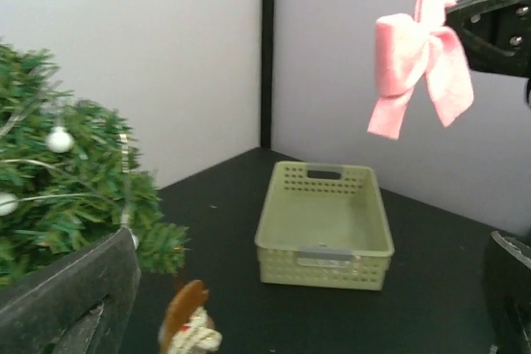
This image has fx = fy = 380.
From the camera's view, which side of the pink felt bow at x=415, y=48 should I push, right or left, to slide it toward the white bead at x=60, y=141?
right
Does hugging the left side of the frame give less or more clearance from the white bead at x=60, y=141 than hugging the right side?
less
